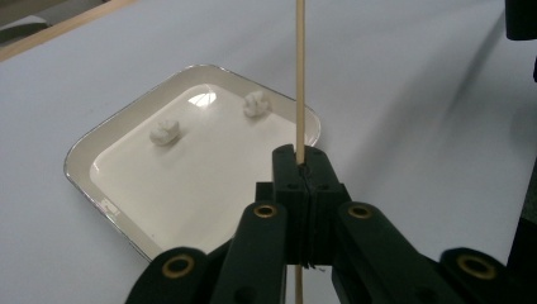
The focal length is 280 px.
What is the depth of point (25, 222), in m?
0.188
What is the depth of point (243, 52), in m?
0.300
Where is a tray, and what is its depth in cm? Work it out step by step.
Location: (172, 191)
Opposite edges: (116, 226), (261, 86)
Size in the image = sqrt((261 - 116)**2 + (226 - 86)**2) = 202 px
Actual size ~ 14.9 cm
Depth = focal length * actual size / size in the image = 280 * 14.9 / 202 = 20.7 cm
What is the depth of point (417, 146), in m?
0.204
